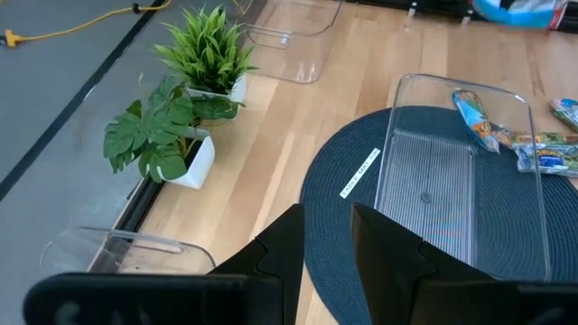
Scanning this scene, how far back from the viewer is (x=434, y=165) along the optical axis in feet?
1.386

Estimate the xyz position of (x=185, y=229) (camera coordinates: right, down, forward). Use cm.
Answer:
(-13.9, 8.5, 38.3)

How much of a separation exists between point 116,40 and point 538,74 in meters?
2.266

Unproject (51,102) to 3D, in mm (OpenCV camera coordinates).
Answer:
(-1376, -361, 1659)

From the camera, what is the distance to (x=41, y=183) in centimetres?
138.3

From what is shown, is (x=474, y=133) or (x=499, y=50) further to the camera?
(x=499, y=50)

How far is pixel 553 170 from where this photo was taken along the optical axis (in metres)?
0.396

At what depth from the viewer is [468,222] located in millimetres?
377

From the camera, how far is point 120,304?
36 millimetres

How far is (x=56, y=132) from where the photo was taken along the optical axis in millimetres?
1541

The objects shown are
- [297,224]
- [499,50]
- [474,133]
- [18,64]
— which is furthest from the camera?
[18,64]

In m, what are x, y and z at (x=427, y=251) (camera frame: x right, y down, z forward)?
(0.032, 0.020, 0.067)

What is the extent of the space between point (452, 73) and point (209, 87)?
0.425 metres

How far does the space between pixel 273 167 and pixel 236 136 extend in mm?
83

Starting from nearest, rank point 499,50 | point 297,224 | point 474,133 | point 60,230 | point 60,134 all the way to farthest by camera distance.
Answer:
point 297,224
point 474,133
point 499,50
point 60,230
point 60,134

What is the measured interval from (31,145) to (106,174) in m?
0.490

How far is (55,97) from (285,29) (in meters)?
1.740

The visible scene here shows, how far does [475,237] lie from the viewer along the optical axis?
36.6 centimetres

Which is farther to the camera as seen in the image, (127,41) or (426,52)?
(127,41)

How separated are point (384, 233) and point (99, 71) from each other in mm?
2178

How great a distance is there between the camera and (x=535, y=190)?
15.61 inches

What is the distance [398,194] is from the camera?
0.401 meters
